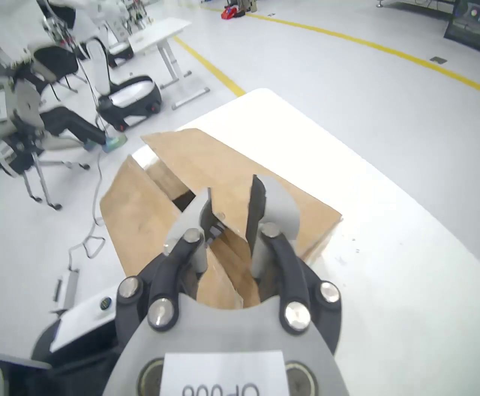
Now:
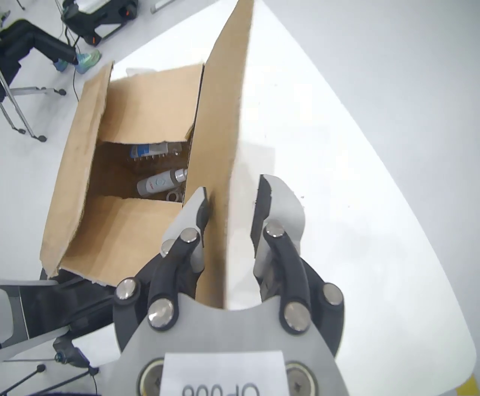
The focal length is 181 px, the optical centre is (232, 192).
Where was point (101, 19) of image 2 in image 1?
[130, 112]
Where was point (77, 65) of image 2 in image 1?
[104, 145]
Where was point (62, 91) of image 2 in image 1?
[86, 166]
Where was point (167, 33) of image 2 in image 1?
[202, 118]
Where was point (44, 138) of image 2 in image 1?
[59, 207]
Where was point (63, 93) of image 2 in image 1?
[87, 167]
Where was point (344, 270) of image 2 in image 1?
[415, 310]
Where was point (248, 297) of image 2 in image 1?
hidden
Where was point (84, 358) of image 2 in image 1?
out of view
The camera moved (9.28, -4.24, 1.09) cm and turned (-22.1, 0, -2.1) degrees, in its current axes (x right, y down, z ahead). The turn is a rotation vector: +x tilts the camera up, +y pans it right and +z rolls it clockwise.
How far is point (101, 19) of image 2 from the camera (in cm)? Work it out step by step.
Match in image 1: (130, 112)
Lens distortion: too large to triangulate
Depth ≈ 141.4 cm
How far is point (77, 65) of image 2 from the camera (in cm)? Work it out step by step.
Match in image 1: (104, 145)
Lens distortion: too large to triangulate
Depth ≈ 150.9 cm
